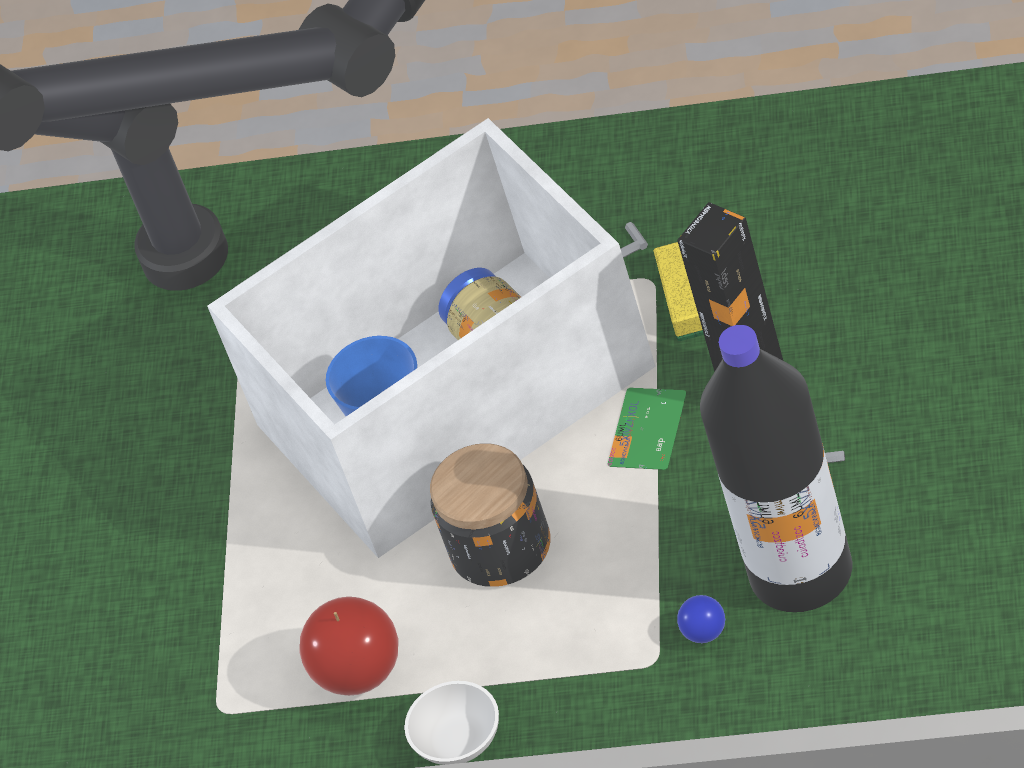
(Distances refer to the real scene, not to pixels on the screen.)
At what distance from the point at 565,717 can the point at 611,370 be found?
0.34 metres

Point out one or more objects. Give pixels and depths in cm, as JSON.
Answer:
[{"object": "jar", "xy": [489, 515], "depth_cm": 363.0}, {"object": "card", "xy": [647, 428], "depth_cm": 377.5}]

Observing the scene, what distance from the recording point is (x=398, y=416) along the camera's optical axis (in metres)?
3.65

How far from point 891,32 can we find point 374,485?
1.77 meters

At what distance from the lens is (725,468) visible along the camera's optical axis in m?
3.49

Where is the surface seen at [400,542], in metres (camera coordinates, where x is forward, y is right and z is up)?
(3.756, -0.096, -0.137)

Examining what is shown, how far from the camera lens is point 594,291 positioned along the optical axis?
370.7 centimetres

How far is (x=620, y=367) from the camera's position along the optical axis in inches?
149.18

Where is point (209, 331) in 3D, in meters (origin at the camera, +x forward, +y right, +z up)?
(3.954, -0.275, 0.048)

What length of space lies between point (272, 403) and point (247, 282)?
106mm

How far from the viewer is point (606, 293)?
12.197 ft

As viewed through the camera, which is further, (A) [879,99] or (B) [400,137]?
(B) [400,137]

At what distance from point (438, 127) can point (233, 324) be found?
164.5 centimetres

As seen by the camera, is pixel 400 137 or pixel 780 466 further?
pixel 400 137

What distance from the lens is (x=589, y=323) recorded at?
3.73 meters

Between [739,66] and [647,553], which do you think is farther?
[739,66]

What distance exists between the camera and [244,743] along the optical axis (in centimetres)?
366.0

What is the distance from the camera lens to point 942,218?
385.3 cm
